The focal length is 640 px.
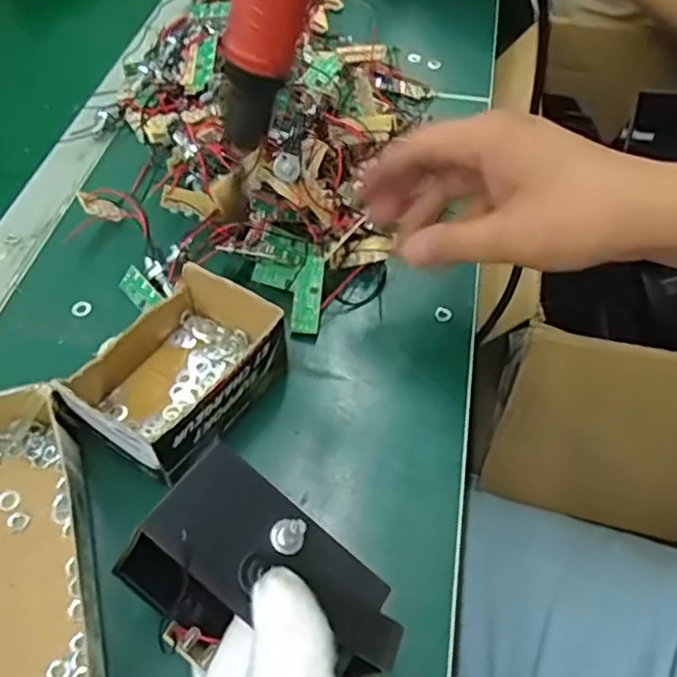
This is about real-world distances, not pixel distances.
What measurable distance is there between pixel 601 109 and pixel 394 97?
0.779ft

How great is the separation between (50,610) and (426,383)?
0.755ft

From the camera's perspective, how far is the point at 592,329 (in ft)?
1.514

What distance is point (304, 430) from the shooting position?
0.361 metres

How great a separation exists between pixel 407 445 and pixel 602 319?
0.194 meters

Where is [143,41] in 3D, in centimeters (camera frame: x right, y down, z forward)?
(-16.6, -25.2, 54.1)

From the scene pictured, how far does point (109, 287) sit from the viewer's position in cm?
42.2

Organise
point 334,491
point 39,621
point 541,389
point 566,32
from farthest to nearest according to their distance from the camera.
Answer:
point 566,32 → point 541,389 → point 334,491 → point 39,621

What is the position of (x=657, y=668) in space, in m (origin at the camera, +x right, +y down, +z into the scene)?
(0.203, 0.210, 0.405)

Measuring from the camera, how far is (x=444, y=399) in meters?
0.377

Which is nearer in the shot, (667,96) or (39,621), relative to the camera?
(39,621)

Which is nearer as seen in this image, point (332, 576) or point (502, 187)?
point (332, 576)

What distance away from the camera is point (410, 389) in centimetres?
38.1

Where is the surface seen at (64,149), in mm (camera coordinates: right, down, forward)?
(-214, -148, 498)

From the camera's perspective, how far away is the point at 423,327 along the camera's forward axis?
40.7 centimetres

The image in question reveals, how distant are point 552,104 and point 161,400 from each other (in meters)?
0.512

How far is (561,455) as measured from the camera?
47.0 cm

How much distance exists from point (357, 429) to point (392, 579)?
8.5cm

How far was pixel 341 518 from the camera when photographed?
334 mm

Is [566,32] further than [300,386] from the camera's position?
Yes

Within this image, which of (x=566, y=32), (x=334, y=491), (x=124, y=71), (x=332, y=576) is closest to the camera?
(x=332, y=576)

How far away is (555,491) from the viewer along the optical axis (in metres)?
0.502

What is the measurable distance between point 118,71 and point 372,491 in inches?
17.01
